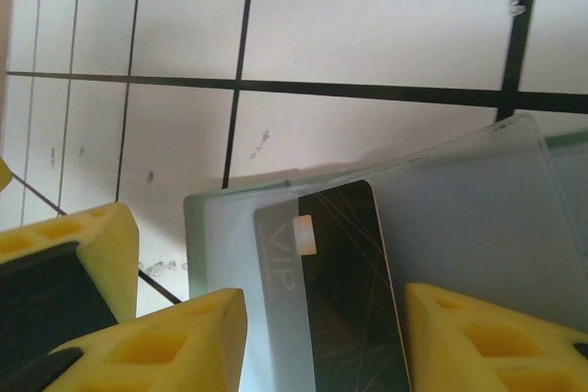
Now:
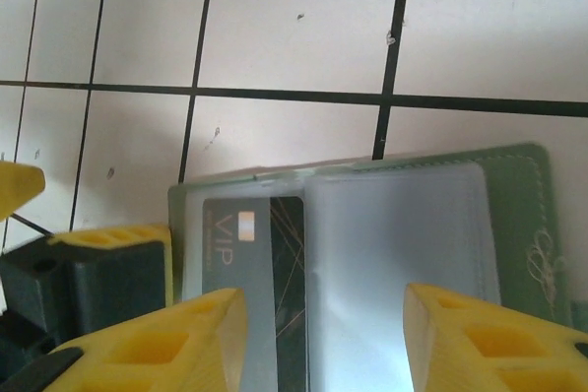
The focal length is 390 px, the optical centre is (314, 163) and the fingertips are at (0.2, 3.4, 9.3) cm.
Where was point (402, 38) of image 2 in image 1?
[536, 6]
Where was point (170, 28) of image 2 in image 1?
[210, 7]
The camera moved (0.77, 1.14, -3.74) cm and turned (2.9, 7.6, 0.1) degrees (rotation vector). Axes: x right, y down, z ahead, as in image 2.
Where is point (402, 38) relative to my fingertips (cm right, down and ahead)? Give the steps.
Same point in image 1: (536, 6)
Lens distortion: small
Corrected for the turn = (536, 6) rotated by (-2.9, -7.6, -0.1) degrees = (469, 37)
Disparity in x = 469 - 402 = 67 px
Pixels from centre = 469 - 314 = 155 px
Depth = (focal length * move right - pixels from centre * move ahead) / disparity = (390 * 0.77 - 155 * (-3.74)) / 67 = (300.3 - (-579.7)) / 67 = 880 / 67 = 13.1 cm
Right of the camera = (x - centre x) * depth / focal length = (402 - 314) * 13.1 / 390 = 3.0 cm
Down from the camera = (y - centre y) * depth / focal length = (38 - 163) * 13.1 / 390 = -4.2 cm
From the fingertips = (right, down, depth) - fingertips = (3.0, -4.2, 13.1) - (0.2, 3.4, 9.3) = (2.8, -7.6, 3.8) cm
Between the fingers? no
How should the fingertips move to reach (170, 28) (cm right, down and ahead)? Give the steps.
Same point in image 1: (210, 7)
Lens distortion: small
Corrected for the turn = (210, 7) rotated by (-2.9, -7.6, -0.1) degrees = (155, 23)
Disparity in x = 155 - 170 = -15 px
Pixels from centre = 155 - 314 = -159 px
Depth = (focal length * move right - pixels from centre * move ahead) / disparity = (390 * 0.77 - (-159) * (-3.74)) / (-15) = (300.3 - 594.66) / (-15) = -294.36 / (-15) = 19.6 cm
Right of the camera = (x - centre x) * depth / focal length = (170 - 314) * 19.6 / 390 = -7.2 cm
Down from the camera = (y - centre y) * depth / focal length = (28 - 163) * 19.6 / 390 = -6.8 cm
From the fingertips = (right, down, depth) - fingertips = (-7.2, -6.8, 19.6) - (0.2, 3.4, 9.3) = (-7.4, -10.2, 10.3) cm
Between the fingers? no
